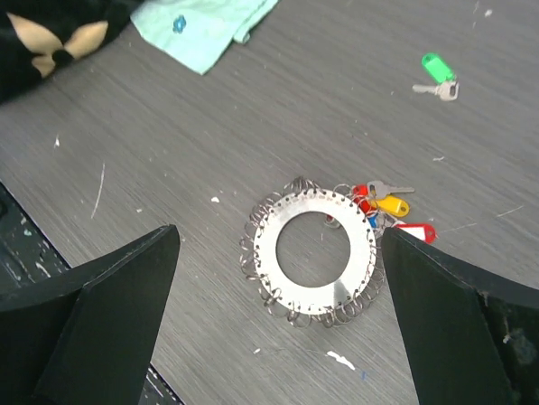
Can you tell me the distance from the gripper's fingers to the yellow tag at x=392, y=205?
27.7 centimetres

